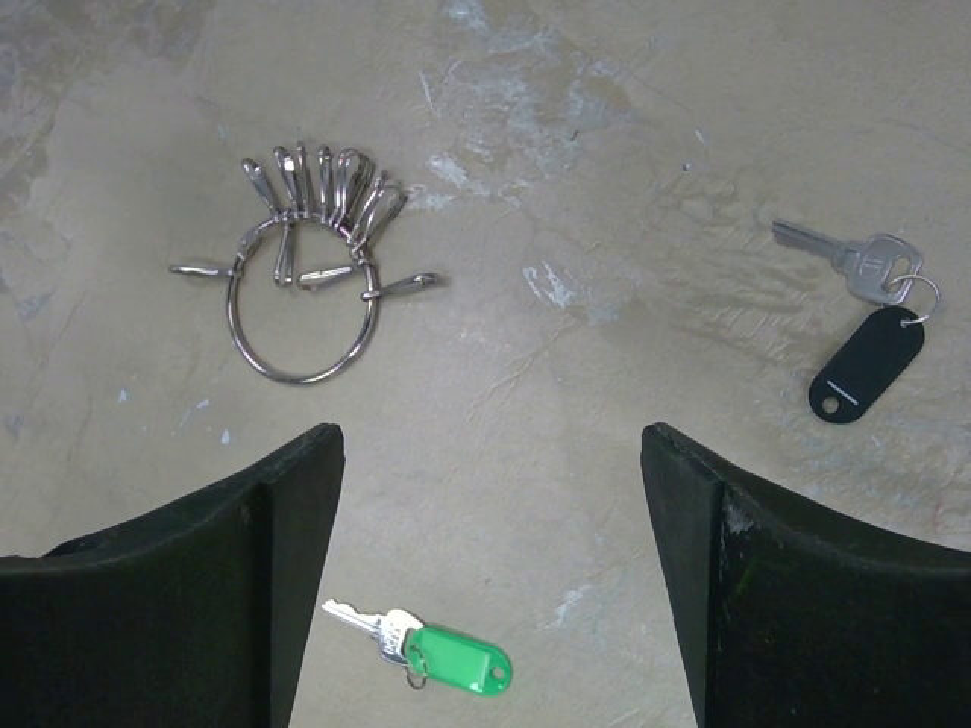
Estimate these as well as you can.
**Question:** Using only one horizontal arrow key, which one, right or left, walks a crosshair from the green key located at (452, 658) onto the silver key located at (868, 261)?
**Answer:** right

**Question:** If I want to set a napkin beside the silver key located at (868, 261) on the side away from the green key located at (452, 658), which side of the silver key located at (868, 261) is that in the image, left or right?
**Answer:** right

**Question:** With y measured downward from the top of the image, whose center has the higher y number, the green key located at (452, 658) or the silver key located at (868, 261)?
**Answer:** the green key

